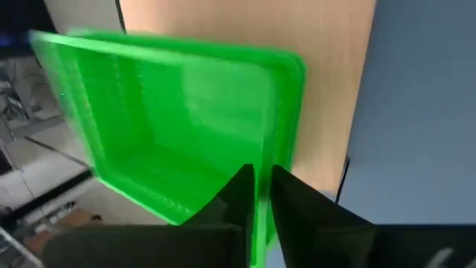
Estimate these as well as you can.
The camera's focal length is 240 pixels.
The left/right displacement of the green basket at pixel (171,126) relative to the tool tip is seven centimetres left.
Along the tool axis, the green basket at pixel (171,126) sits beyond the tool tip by ten centimetres.
